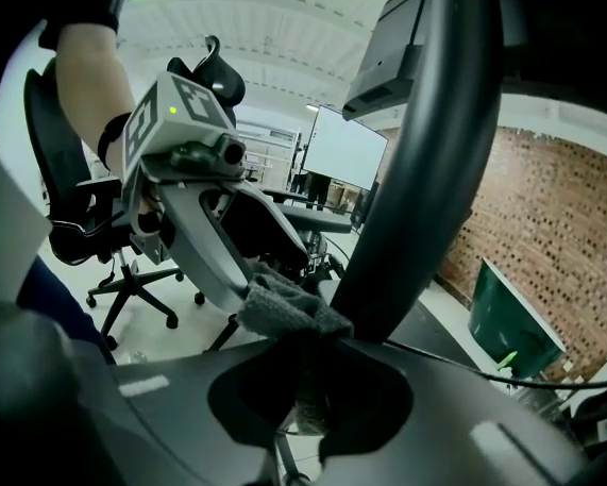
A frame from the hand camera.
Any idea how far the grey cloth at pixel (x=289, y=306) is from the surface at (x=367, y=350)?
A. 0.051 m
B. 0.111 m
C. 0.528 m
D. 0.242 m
A

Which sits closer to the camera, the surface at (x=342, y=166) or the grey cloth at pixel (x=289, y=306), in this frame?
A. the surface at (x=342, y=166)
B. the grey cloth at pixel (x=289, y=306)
B

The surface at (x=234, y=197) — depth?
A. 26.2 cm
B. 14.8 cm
B

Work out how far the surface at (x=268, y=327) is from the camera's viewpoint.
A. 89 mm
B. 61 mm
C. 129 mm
A

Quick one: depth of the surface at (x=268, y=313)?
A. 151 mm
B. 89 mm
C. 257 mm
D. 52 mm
B

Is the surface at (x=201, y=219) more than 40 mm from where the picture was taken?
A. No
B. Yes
B

